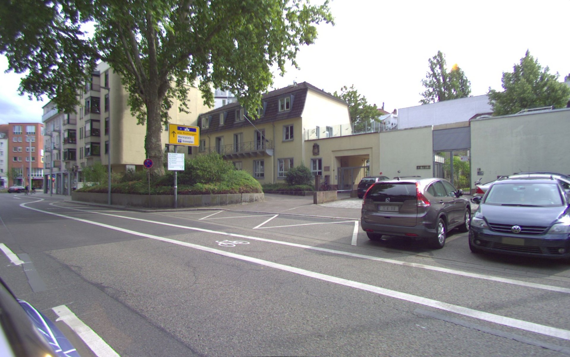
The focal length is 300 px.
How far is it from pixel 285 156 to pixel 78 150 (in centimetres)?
3026

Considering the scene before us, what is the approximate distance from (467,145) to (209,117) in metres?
29.6

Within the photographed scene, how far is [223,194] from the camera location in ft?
61.3

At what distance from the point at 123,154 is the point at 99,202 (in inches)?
404

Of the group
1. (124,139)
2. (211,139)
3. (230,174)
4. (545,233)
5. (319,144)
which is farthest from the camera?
(211,139)

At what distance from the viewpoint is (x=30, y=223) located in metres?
12.3

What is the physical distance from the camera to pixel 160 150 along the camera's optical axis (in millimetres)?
21763

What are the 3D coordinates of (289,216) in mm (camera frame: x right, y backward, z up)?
(404, -14192, -1790)

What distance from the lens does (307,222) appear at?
473 inches

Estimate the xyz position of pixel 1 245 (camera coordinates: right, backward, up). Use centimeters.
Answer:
(-721, -766, -170)

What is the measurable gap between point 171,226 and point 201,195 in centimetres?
703

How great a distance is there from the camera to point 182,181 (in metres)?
19.5

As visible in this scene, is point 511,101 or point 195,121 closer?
point 511,101

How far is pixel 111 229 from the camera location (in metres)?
10.7

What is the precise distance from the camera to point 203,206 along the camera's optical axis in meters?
18.2

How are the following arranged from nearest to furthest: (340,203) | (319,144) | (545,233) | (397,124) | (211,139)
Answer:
1. (545,233)
2. (340,203)
3. (319,144)
4. (211,139)
5. (397,124)

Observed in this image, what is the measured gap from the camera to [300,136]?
2880cm

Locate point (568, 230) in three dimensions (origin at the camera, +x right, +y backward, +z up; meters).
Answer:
(5.04, -5.19, -0.89)

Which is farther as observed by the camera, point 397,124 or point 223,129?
point 397,124

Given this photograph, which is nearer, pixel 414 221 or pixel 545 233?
pixel 545 233

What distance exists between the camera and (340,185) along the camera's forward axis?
88.6 feet

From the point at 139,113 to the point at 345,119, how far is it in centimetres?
2239

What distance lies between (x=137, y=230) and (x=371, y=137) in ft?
63.8
